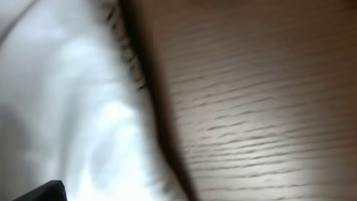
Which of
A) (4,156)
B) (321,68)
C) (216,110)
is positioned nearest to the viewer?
(321,68)

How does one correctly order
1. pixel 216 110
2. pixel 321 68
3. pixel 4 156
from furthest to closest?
1. pixel 4 156
2. pixel 216 110
3. pixel 321 68

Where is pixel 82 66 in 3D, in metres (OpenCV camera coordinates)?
(-0.051, -0.018, 0.172)

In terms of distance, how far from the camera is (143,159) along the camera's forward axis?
7.27 inches

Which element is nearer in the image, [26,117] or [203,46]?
[203,46]

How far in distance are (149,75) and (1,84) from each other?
88mm

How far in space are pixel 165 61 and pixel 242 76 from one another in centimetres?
4.4

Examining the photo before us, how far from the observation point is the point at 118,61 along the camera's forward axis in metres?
0.167

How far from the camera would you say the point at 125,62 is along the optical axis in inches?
6.60

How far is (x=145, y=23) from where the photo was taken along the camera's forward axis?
0.569ft

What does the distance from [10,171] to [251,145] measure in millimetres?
155

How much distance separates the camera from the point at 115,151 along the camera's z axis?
0.185 meters

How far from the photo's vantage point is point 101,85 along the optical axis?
17.3cm

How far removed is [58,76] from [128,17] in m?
0.051

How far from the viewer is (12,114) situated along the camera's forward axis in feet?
0.658

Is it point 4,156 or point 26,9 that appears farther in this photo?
point 4,156

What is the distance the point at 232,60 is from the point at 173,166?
81 millimetres

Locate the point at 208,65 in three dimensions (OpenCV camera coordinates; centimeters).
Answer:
(1.7, -2.0, 17.3)

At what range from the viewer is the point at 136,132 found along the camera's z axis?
179mm

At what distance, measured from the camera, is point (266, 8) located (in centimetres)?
15.3

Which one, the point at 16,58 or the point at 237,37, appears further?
the point at 16,58

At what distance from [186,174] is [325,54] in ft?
0.368

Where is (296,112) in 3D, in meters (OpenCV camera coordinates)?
(0.067, 0.007, 0.169)
